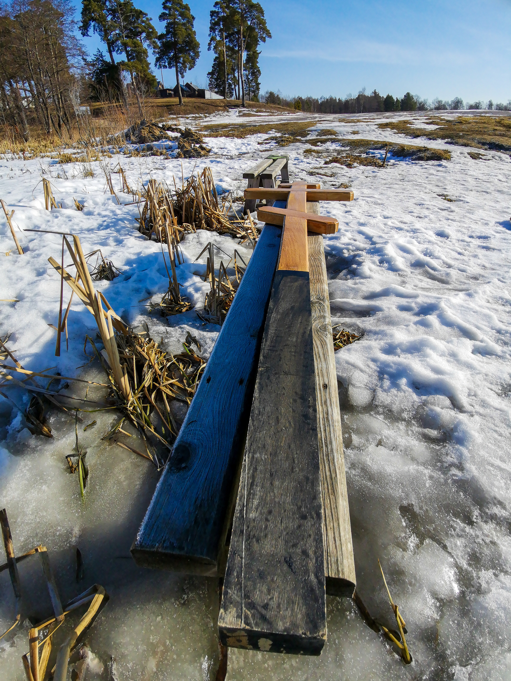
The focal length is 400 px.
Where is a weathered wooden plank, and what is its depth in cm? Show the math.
Location: (280, 490)
Edges: (270, 649), (300, 197)
Size in pixels = √((300 − 270)² + (649 − 197)²) = 453 px
Actual size ≈ 102.8 cm
Distance from the camera = focal length × actual size / size in pixels = 400 × 102.8 / 453 = 90.8 cm
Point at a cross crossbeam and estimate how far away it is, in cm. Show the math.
Location: (308, 188)
Edges: (245, 192), (351, 194)
Size in pixels = √((351 − 245)² + (194 − 192)²) = 106 px
Actual size ≈ 82.5 cm
Distance from the camera = focal length × actual size / size in pixels = 400 × 82.5 / 106 = 311.3 cm
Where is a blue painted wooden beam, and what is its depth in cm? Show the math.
Location: (213, 436)
Edges: (172, 569), (281, 201)
Size in pixels = √((281 − 172)² + (569 − 201)²) = 384 px
Actual size ≈ 104.1 cm
Distance from the camera = focal length × actual size / size in pixels = 400 × 104.1 / 384 = 108.4 cm
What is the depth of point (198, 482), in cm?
102.8
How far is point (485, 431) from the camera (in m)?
1.656
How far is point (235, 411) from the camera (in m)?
1.180
